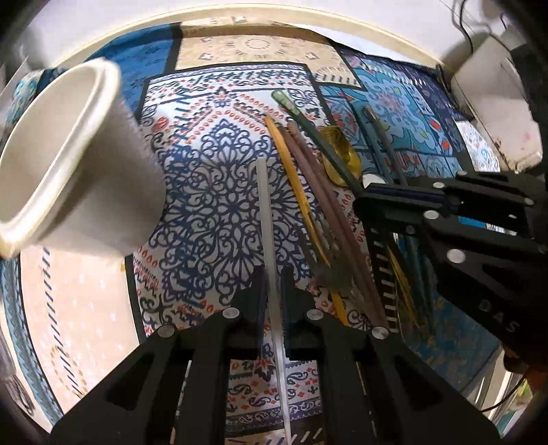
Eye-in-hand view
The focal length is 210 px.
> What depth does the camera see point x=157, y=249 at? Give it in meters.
0.123 m
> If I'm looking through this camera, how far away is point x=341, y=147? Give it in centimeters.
14.8 cm
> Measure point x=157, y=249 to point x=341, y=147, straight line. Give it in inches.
5.9 in
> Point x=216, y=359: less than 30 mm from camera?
no
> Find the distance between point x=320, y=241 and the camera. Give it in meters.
0.140 m
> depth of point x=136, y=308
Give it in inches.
4.3 in
